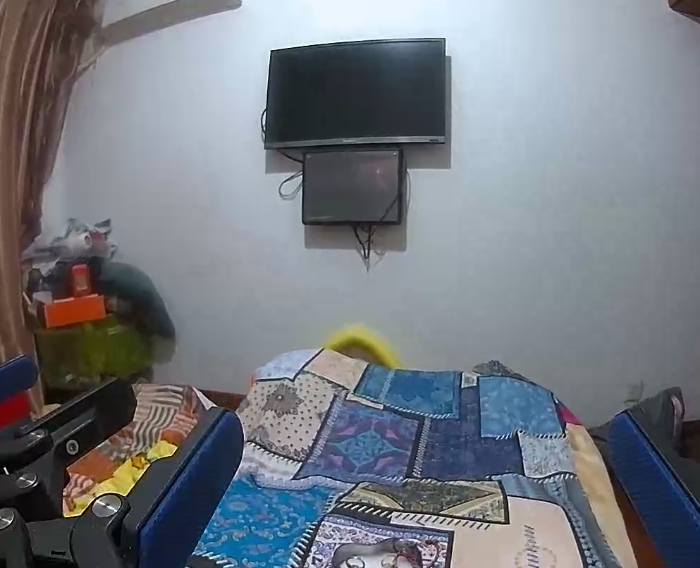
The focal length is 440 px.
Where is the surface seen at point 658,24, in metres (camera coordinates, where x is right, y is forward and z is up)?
(1.297, 1.301, 1.180)

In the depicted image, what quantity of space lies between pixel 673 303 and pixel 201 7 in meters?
2.55

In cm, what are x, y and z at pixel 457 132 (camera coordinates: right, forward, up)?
(40.4, 158.4, 59.1)

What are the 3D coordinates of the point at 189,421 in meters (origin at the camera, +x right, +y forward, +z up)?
(-0.498, 1.214, -0.405)

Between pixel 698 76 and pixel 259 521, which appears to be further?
pixel 698 76

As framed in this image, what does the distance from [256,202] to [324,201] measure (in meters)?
0.34

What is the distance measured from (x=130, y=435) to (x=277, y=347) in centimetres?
85.3

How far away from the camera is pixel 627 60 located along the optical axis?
1.37m

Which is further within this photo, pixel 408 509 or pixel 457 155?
pixel 457 155

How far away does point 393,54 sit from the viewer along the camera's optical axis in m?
1.53

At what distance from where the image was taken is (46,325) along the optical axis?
4.785 ft

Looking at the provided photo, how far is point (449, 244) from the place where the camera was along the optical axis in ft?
5.42

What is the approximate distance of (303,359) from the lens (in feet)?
3.59

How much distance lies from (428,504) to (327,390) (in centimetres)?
45.1

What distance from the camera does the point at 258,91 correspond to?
1743 mm

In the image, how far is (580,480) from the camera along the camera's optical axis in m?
0.67

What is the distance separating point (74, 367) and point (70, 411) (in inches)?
73.80

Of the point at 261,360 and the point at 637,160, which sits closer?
the point at 637,160

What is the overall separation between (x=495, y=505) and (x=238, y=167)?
1657 mm

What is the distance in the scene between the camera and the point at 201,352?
1.96m

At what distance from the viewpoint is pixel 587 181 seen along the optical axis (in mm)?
1493

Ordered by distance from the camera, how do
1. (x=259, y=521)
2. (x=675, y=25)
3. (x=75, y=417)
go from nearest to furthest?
(x=75, y=417)
(x=259, y=521)
(x=675, y=25)

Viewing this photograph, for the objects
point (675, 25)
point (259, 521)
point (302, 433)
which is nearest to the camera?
point (259, 521)
